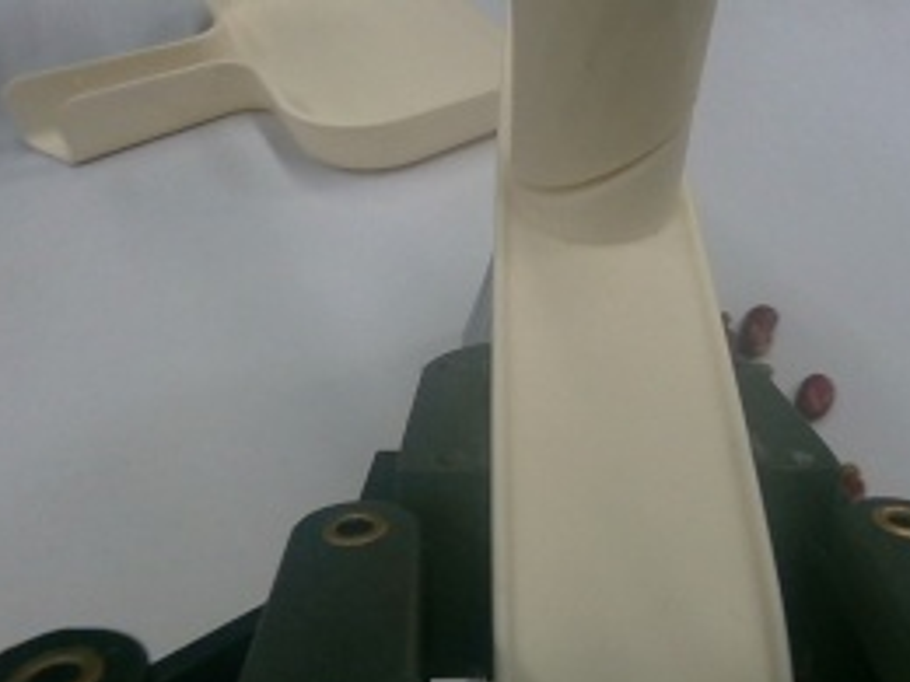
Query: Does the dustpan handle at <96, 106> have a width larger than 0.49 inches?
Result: yes
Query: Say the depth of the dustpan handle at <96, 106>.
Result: It's roughly 26.0 centimetres from the lens.
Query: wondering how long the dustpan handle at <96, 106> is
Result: About 8.4 centimetres, I think.
